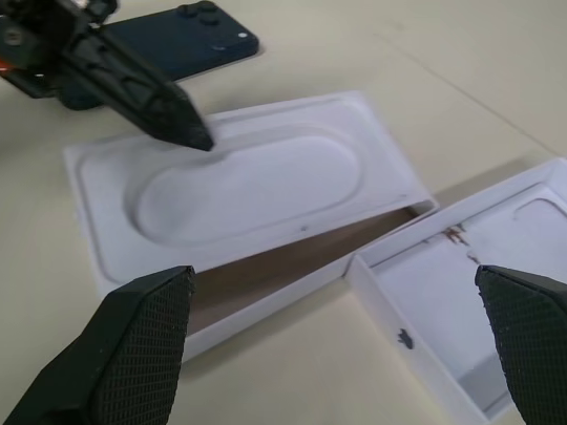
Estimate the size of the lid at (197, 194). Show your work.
True size ≈ 17.5 cm
Edge pixels: (82, 220), (399, 150)
Apparent size = √((399 - 82)² + (220 - 150)²) = 325 px
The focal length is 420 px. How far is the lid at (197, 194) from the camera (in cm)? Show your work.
Depth = focal length · true size / apparent size = 420 · 17.5 / 325 = 22.6 cm
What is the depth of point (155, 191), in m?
0.210
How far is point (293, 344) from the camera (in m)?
0.194
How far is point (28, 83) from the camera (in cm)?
19.3
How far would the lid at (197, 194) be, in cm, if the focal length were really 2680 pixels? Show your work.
Depth = focal length · true size / apparent size = 2680 · 17.5 / 325 = 144.3 cm
